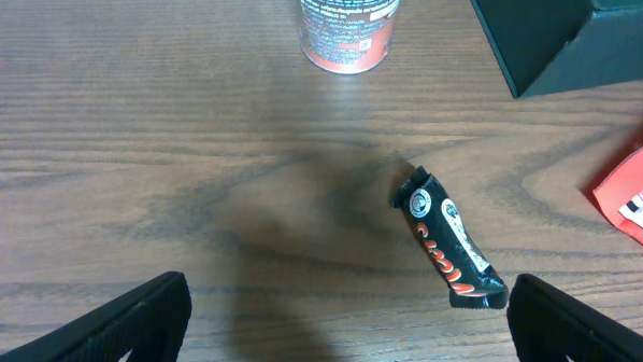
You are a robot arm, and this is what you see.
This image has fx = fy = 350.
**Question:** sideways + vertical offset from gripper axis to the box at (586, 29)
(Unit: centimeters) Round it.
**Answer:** Move 13 centimetres to the right and 6 centimetres up to align with the box.

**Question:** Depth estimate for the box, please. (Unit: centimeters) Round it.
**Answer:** I'd estimate 18 centimetres.

